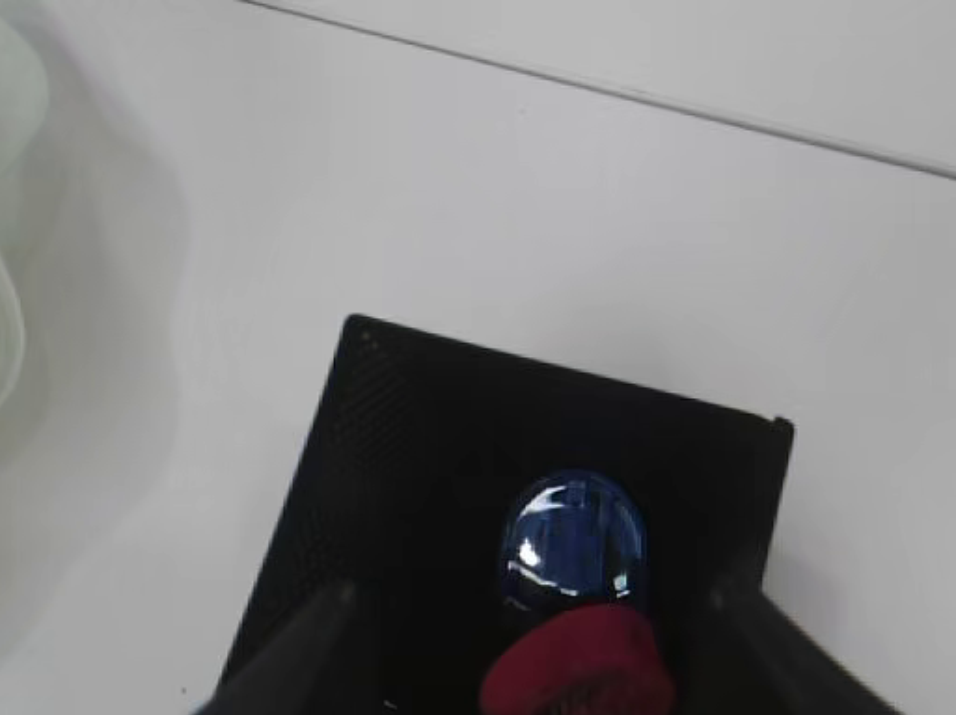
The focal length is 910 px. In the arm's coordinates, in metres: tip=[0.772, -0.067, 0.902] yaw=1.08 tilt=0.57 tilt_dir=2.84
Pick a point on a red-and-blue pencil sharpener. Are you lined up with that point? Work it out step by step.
Red-and-blue pencil sharpener: at (573, 647)
Where the gripper would land: (528, 601)
Error right in the image ≈ 0.006 m
Error up in the image ≈ -0.006 m
Image right, in the arm's axes = (cos(yaw), sin(yaw)) = (cos(1.08), sin(1.08)) = (0.471, 0.882)
Image up, in the arm's axes = (-sin(yaw), cos(yaw)) = (-0.882, 0.471)
Move = error right · image right + error up · image up = 0.006 · (0.471, 0.882) + (-0.006) · (-0.882, 0.471) = (0.008, 0.002) m
Goal = tip + move = (0.772, -0.067) + (0.008, 0.002) = (0.780, -0.065) m
Length of the move = √(0.008² + 0.002²) = 0.008 m
Lined up (within 0.02 m)? 0.008 < 0.02, so yes
